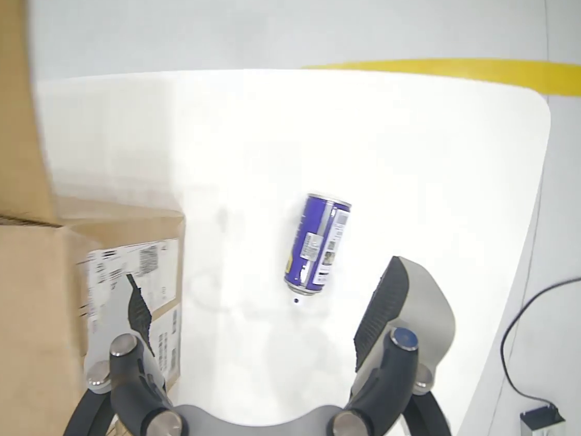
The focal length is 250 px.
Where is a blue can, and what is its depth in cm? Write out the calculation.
Location: (324, 220)
Opposite edges: (300, 294), (330, 198)
Apparent span = sqrt((330 - 300)^2 + (294 - 198)^2) = 101 px
Actual span: about 9.9 cm
Distance from the camera = focal length * actual span / apparent span = 250 * 9.9 / 101 = 24.5 cm
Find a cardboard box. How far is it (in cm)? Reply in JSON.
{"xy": [22, 301], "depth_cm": 16.5}
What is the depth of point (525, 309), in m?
0.809
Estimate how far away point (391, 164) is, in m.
0.257
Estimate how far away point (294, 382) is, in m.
0.320
